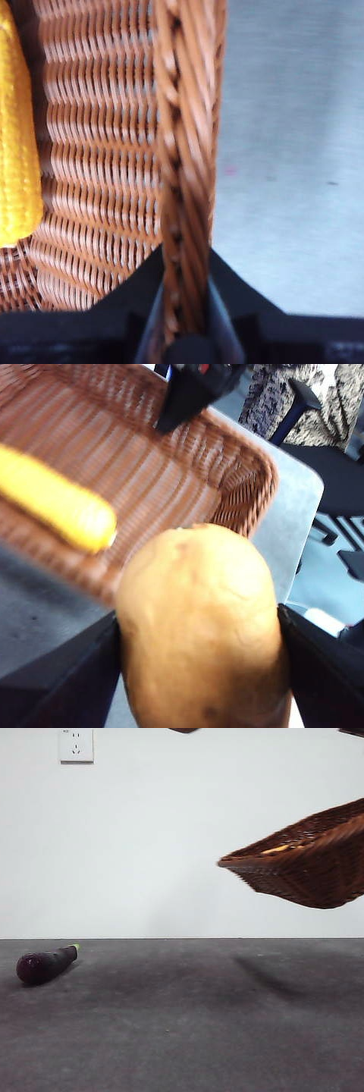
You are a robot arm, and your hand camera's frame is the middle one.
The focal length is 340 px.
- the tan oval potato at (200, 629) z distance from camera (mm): 94
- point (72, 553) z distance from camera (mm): 306
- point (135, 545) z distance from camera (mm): 376
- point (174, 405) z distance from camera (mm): 351
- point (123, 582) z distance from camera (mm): 112
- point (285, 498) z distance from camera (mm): 660
